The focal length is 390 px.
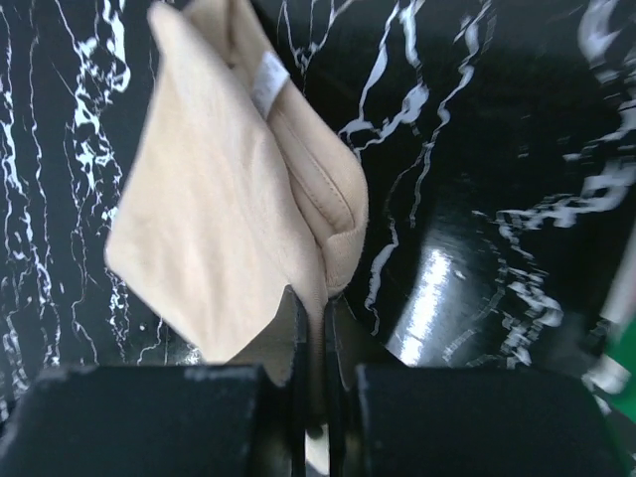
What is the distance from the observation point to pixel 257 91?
0.213 metres

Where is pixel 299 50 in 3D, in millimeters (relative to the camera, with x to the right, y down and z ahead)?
(-13, -115, 232)

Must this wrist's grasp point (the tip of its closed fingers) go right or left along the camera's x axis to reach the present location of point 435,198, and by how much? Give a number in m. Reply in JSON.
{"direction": "right", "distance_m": 0.067}

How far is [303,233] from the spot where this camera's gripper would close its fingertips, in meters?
0.026

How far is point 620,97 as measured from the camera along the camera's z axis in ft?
0.594

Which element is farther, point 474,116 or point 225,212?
point 225,212

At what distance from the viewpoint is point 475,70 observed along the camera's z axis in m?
0.200

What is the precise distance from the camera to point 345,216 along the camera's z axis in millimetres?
178

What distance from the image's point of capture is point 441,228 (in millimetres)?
228

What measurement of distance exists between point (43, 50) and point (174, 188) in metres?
0.171

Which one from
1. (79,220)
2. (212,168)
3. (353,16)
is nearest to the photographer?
(353,16)

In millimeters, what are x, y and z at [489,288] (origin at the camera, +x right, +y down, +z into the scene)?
(98, 27, 226)

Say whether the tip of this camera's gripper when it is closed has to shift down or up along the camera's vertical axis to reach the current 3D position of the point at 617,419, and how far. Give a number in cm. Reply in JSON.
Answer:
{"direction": "down", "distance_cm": 8.1}

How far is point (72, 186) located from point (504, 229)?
0.343m

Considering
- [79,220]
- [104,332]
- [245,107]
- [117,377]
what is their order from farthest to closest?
[104,332] > [79,220] > [245,107] > [117,377]

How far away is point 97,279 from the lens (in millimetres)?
354

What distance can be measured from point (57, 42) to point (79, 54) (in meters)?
0.024

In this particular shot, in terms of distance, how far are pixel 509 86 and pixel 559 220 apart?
7.4 centimetres

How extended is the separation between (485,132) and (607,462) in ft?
0.666

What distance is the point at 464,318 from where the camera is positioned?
23.6 cm

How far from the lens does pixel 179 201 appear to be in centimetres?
27.1

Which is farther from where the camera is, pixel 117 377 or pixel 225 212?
pixel 225 212

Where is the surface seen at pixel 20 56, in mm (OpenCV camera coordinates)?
(-249, -154, 318)

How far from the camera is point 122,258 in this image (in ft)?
0.995

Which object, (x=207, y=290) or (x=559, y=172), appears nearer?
(x=559, y=172)

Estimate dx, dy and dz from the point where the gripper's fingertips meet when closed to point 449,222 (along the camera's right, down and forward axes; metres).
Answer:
(0.076, -0.031, 0.076)

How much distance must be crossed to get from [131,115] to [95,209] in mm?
93
